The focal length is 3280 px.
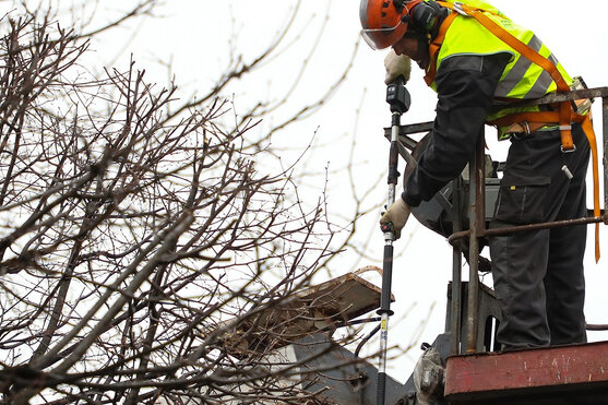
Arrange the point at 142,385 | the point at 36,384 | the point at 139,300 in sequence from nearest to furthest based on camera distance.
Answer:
the point at 36,384 → the point at 142,385 → the point at 139,300

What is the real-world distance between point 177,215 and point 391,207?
255 centimetres

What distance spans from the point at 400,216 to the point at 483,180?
522 millimetres

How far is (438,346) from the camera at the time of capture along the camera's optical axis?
58.2 ft

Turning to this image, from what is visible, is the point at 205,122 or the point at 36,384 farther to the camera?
the point at 205,122

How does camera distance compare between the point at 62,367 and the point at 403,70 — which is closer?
the point at 62,367

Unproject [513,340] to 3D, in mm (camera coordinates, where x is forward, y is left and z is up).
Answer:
(16818, -1074, -705)

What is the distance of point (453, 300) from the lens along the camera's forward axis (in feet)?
57.4

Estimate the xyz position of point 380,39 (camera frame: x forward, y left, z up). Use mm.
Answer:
(17687, -411, 876)

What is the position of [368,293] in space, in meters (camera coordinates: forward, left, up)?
(19.29, -0.38, -0.53)

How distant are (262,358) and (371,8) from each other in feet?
6.95

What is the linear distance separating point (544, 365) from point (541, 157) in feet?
5.61

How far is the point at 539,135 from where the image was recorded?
17386mm

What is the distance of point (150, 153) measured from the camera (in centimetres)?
1698

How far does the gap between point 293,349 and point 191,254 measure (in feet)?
23.3

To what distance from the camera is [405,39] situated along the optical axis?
58.3ft

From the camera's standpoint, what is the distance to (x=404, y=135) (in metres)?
18.3

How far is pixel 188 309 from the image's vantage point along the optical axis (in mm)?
15493

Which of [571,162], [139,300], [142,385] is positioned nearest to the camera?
[142,385]

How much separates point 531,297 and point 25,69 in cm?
454

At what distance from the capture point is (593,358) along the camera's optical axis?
15.8 metres

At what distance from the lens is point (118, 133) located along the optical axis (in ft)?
64.2
